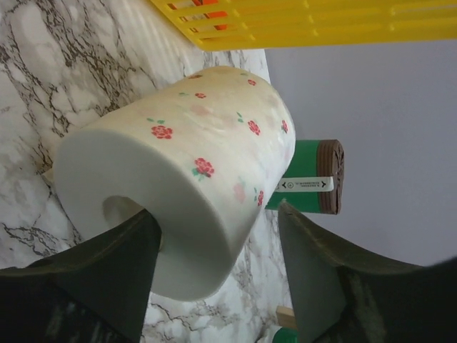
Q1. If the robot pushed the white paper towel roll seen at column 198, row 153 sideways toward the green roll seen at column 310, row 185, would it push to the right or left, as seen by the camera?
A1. right

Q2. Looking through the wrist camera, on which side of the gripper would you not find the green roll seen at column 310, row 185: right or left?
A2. left

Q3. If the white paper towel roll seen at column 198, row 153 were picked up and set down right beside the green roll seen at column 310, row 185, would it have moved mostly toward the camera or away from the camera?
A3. away from the camera

